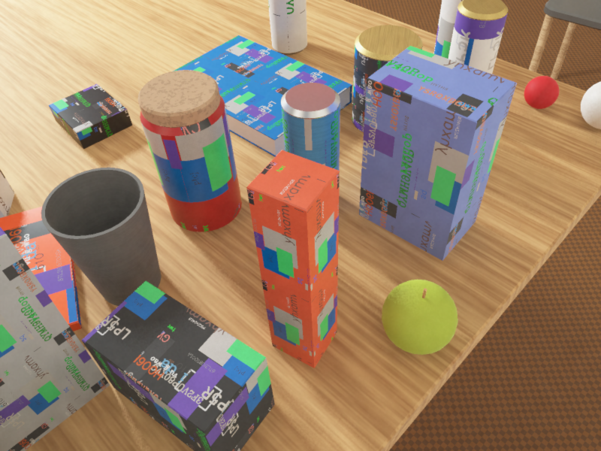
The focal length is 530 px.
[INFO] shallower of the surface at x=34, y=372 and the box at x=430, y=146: the surface at x=34, y=372
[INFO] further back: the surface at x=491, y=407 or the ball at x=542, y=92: the surface at x=491, y=407
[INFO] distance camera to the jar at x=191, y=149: 459 mm
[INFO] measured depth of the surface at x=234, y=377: 350 mm
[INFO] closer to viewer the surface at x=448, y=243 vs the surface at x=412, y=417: the surface at x=412, y=417
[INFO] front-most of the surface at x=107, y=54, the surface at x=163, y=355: the surface at x=163, y=355
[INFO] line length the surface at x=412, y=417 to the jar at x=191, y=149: 290 mm
